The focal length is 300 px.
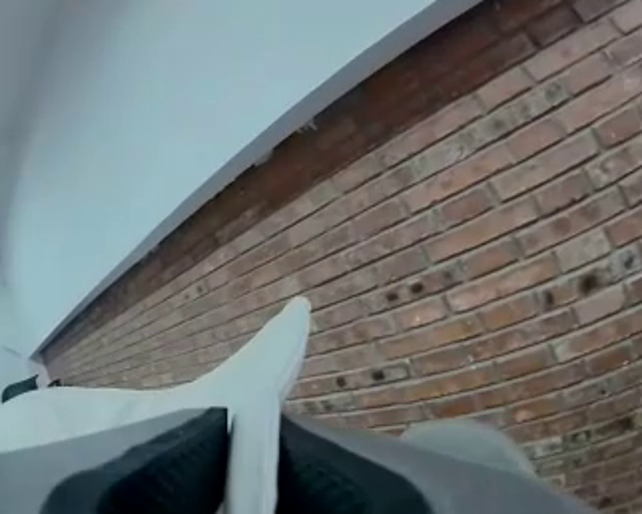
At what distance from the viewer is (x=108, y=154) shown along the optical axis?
93.3 cm

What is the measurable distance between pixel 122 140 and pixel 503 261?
3.898 ft

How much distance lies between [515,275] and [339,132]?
1.640 feet

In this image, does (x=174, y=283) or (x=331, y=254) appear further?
(x=174, y=283)

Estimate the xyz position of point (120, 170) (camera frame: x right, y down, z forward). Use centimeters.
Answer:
(-71.0, -32.8, 90.6)

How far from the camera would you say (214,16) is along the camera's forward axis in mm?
646

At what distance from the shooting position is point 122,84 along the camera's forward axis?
84.8 cm

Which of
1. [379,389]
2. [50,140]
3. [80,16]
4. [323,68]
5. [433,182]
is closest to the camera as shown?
[323,68]

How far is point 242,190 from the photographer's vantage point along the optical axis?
855 mm

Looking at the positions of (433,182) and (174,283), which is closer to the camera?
(433,182)

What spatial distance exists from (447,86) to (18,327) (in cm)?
399.6

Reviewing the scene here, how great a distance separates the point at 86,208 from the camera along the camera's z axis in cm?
105.5

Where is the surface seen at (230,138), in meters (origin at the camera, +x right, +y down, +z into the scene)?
(-0.211, -0.295, 0.686)

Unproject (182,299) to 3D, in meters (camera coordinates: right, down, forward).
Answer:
(-0.513, 0.164, 1.036)

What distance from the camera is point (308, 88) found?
58.7 centimetres

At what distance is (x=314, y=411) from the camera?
0.85 m

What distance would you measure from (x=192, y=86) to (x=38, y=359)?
344.8cm

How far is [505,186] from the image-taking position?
0.60 metres

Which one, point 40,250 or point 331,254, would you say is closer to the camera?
point 331,254

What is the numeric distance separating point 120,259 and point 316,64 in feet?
3.12

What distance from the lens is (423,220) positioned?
67.4 cm

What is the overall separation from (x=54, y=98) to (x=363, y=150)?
5.606 ft

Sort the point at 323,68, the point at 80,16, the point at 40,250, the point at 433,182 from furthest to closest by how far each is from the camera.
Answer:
1. the point at 40,250
2. the point at 80,16
3. the point at 433,182
4. the point at 323,68
